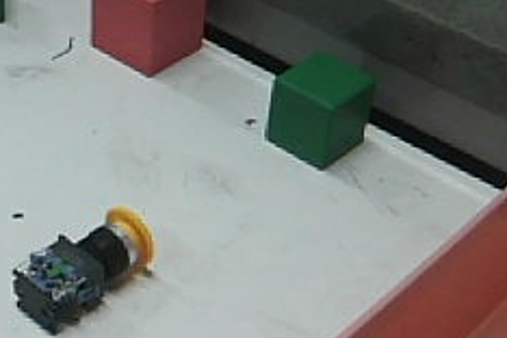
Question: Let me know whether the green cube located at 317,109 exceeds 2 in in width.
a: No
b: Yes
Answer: b

